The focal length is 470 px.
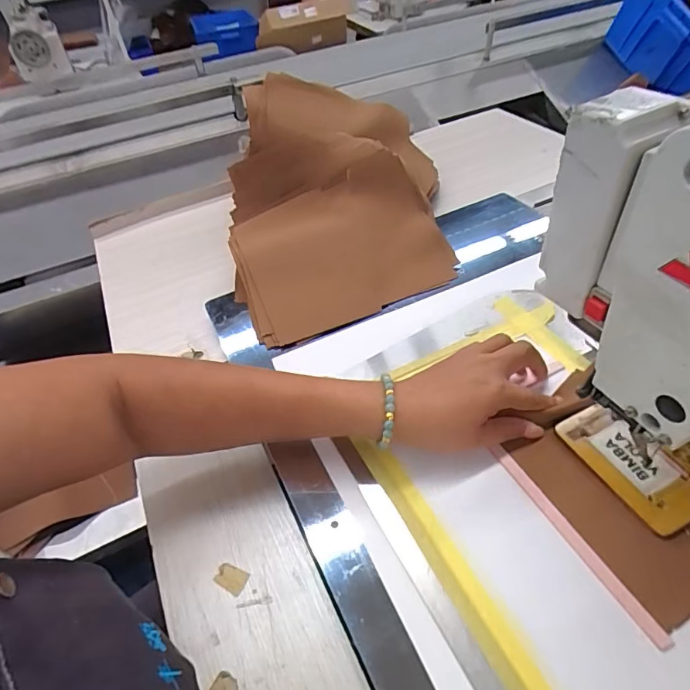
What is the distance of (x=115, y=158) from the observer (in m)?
1.09

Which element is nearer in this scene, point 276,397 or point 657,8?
point 276,397

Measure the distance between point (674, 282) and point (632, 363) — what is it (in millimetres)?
73

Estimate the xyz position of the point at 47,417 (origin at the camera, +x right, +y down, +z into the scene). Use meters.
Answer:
(-0.189, 0.046, 0.297)

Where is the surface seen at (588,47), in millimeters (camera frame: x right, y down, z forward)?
(717, -877, 1382)

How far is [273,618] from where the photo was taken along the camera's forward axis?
336 mm

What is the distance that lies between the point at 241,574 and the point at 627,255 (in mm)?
339

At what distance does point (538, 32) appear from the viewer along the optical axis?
1348 mm

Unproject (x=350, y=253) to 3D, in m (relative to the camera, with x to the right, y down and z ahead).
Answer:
(0.006, -0.107, 0.549)

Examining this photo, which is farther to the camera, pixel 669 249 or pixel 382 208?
pixel 382 208

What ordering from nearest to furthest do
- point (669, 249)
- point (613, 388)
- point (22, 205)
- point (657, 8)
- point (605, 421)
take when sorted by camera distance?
1. point (669, 249)
2. point (613, 388)
3. point (605, 421)
4. point (22, 205)
5. point (657, 8)

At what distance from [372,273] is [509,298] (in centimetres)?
15.4

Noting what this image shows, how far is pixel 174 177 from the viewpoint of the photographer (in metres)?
1.04

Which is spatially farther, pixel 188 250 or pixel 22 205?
pixel 22 205

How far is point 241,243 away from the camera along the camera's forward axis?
57.5cm

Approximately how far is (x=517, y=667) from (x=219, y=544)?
23.1cm

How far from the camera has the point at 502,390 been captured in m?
0.37

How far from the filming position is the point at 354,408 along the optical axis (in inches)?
14.07

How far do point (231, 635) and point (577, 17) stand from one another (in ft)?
5.69

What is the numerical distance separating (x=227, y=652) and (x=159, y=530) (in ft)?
0.39

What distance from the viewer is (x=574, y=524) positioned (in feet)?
1.12

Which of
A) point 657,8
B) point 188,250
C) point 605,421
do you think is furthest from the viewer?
point 657,8

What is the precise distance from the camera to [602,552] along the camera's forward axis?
328 millimetres
